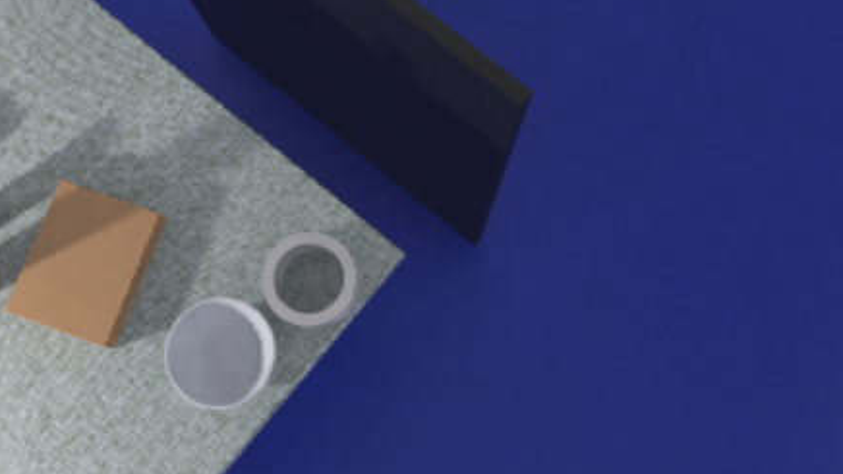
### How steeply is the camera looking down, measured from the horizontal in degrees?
80°.

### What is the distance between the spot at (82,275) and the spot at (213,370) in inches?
7.0 in.

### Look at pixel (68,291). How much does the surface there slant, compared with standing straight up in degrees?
90°.

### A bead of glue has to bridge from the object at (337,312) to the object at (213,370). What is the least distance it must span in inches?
0.5 in.

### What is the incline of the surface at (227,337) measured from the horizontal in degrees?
1°.

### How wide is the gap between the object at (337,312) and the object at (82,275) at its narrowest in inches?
5.3 in.

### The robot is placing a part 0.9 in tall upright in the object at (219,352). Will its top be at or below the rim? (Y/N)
Y.

